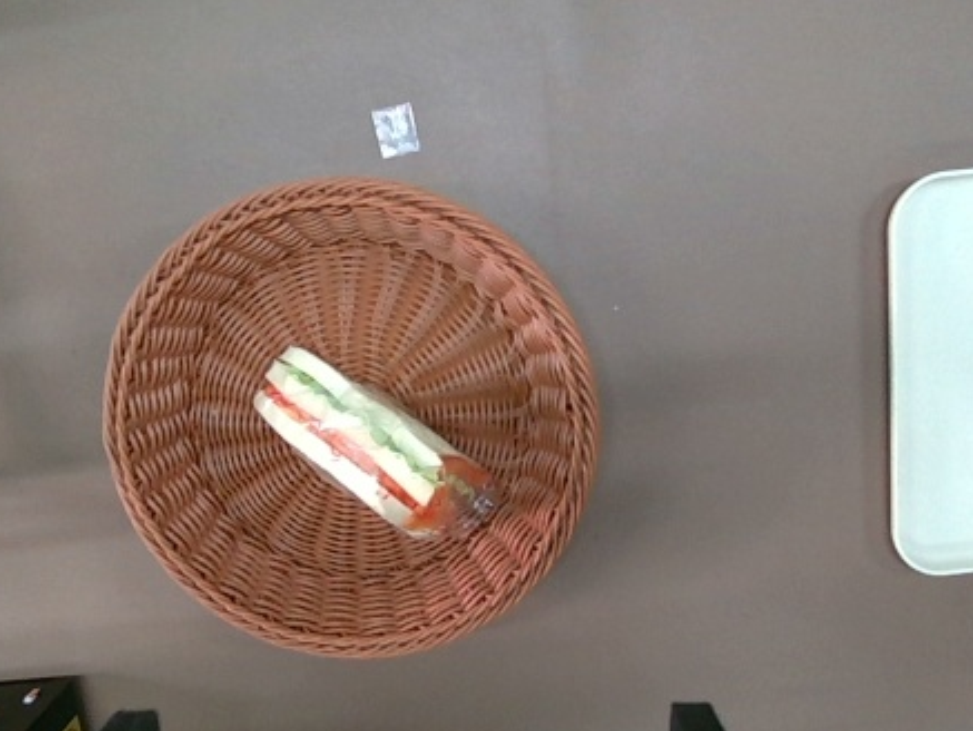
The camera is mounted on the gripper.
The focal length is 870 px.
Question: narrower than 20 centimetres, the round reddish-brown wicker basket?
Answer: no

Question: What's the as-the-crow-flies distance from the sandwich located at (x=346, y=429) to the round reddish-brown wicker basket located at (x=370, y=273) (centimeters)? Leave out the unit.
Answer: 10.9

